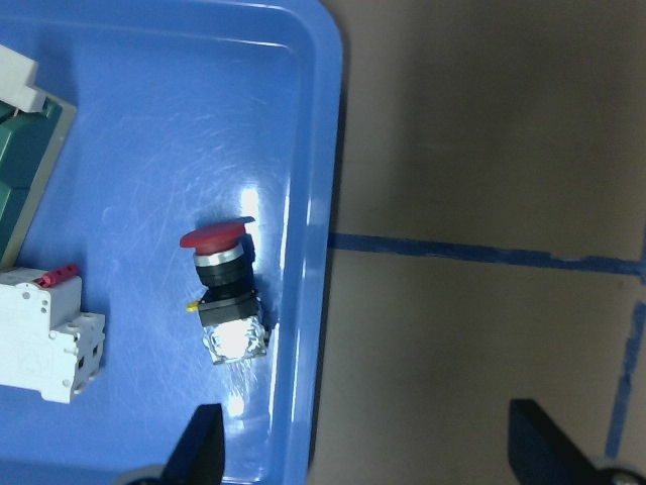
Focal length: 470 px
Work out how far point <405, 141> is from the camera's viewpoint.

286 millimetres

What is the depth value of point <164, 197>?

291 millimetres

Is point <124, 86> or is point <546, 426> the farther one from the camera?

point <124, 86>

